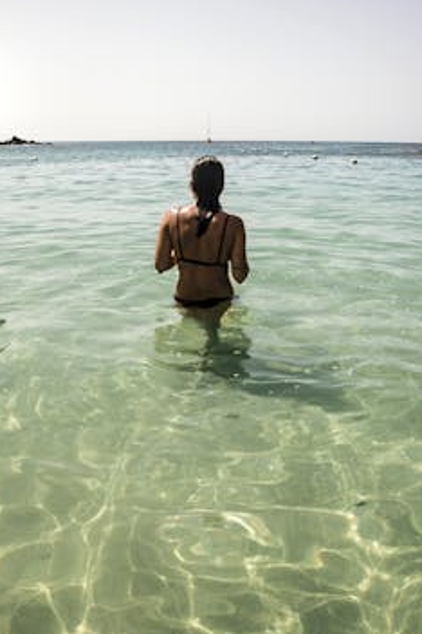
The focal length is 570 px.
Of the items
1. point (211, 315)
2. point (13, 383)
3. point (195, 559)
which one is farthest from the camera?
point (211, 315)

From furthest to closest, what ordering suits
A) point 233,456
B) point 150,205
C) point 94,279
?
point 150,205
point 94,279
point 233,456

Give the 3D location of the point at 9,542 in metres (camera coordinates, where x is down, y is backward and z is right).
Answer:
(1.33, -3.55, -1.21)

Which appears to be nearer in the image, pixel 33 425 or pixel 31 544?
pixel 31 544

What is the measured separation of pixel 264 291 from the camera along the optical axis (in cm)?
838

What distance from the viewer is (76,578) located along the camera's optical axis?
3.29m

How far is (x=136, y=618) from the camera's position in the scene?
10.1ft

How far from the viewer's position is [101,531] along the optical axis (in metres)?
3.64

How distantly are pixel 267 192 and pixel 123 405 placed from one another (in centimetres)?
1941

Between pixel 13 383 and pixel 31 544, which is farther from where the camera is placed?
pixel 13 383

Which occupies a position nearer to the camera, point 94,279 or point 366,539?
point 366,539

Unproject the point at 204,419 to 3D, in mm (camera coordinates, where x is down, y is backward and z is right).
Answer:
(841, -4912, -57)

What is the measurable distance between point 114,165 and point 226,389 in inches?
1721

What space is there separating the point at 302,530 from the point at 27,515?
1730 millimetres

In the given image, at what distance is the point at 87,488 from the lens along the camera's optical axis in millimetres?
4040

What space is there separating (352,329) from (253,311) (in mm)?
1288

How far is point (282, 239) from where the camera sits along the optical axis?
1244 cm

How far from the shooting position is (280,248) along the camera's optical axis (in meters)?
11.5

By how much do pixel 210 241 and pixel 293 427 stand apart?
7.45ft

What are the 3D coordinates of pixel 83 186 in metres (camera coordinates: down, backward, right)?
(-5.96, -25.52, -5.78)

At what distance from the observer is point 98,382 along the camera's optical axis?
5556mm

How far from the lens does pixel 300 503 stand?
154 inches

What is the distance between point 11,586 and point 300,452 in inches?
85.9
